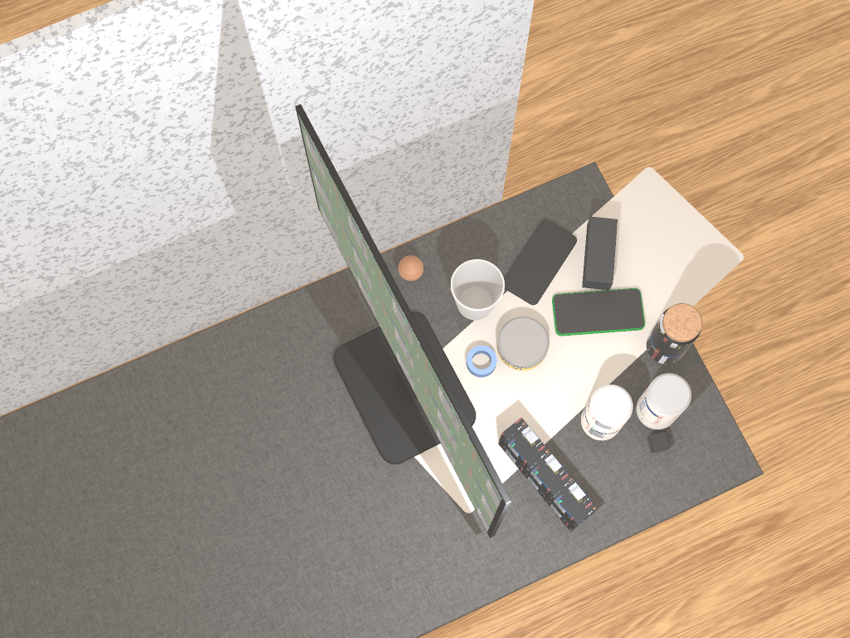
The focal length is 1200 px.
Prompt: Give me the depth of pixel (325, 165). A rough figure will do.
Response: 155 cm

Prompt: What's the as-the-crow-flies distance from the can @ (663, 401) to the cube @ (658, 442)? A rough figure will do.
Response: 11 cm

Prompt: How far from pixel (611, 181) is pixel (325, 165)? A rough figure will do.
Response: 153 cm

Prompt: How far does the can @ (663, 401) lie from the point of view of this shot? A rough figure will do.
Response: 185 cm

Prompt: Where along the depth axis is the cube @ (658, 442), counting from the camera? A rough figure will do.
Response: 192 cm

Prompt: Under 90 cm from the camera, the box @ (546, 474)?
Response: No

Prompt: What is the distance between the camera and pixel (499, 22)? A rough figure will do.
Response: 210 cm

